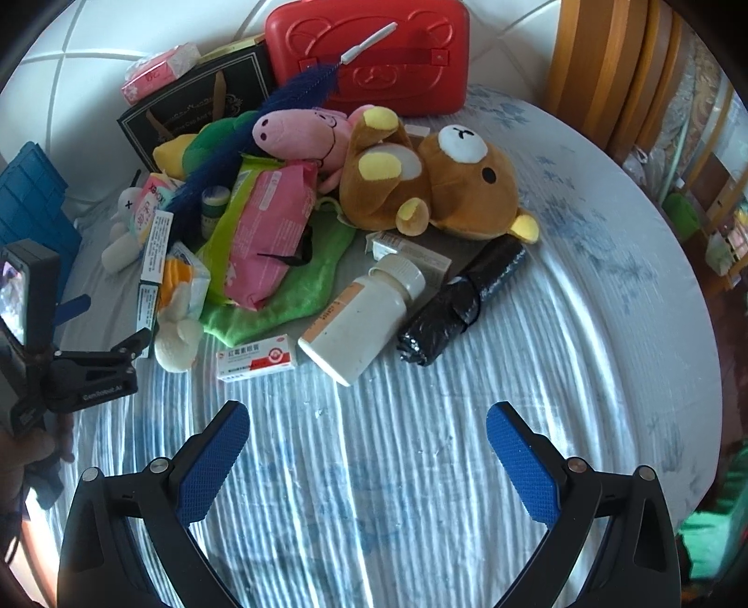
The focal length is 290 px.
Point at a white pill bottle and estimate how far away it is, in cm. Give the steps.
Pixel: (362, 319)
Edge pixels: (320, 367), (411, 262)
Span in the image = sqrt((411 - 320)^2 + (367 - 262)^2) = 139 px
True span: about 10.3 cm
Depth = focal length * true span / span in the image = 290 * 10.3 / 139 = 21.5 cm
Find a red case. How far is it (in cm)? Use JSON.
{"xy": [409, 85], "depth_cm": 31.8}
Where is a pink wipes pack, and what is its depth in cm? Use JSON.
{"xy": [276, 212], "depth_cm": 22.7}
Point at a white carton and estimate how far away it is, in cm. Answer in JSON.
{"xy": [271, 355], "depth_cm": 22.8}
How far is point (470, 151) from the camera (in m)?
0.19
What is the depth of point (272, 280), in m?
0.24
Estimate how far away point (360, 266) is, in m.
0.27
